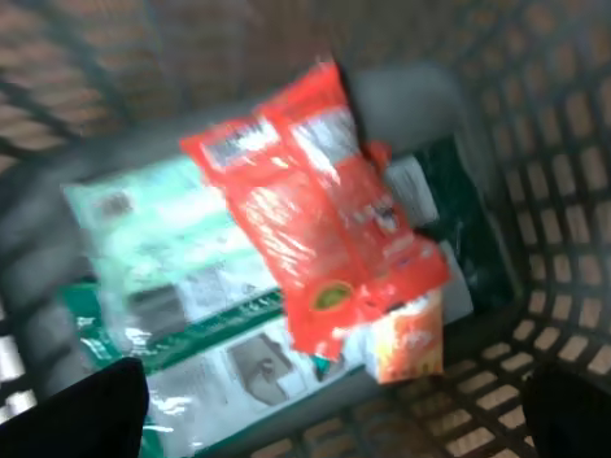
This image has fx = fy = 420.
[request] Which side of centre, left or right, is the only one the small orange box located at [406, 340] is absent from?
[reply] Left
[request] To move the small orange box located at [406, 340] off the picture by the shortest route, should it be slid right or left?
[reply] Right
